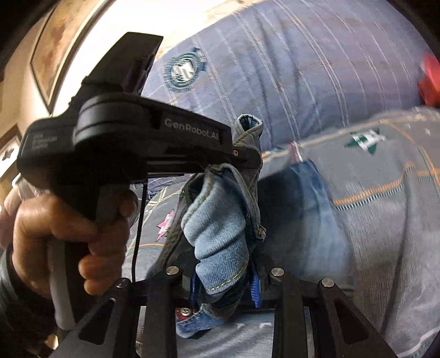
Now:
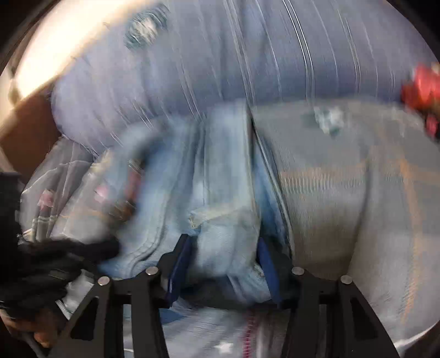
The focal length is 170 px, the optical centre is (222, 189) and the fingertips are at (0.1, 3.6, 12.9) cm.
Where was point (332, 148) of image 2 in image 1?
[372, 164]
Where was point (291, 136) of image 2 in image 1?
[336, 162]
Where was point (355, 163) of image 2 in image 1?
[392, 172]
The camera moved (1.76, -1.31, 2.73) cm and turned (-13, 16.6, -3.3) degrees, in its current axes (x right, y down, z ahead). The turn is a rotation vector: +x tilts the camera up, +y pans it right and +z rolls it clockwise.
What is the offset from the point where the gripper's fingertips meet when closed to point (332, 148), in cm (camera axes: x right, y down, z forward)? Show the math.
Match in image 1: (372, 164)
Lens distortion: too large to triangulate
Depth by eye ≈ 19.3 cm
Right of the camera ≈ 15.1 cm
Down from the camera ≈ -5.7 cm
Offset = (right, down, depth) - fingertips = (15.1, -5.7, 19.3) - (0.1, 3.6, 12.9) = (15.0, -9.3, 6.4) cm
Between the fingers? no
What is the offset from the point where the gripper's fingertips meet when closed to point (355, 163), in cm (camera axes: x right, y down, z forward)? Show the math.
Match in image 1: (392, 172)
Lens distortion: too large to triangulate
Depth by eye ≈ 16.6 cm
Right of the camera ≈ 17.0 cm
Down from the camera ≈ -3.4 cm
Offset = (right, down, depth) - fingertips = (17.0, -3.4, 16.6) - (0.1, 3.6, 12.9) = (16.9, -7.0, 3.7) cm
Between the fingers? no
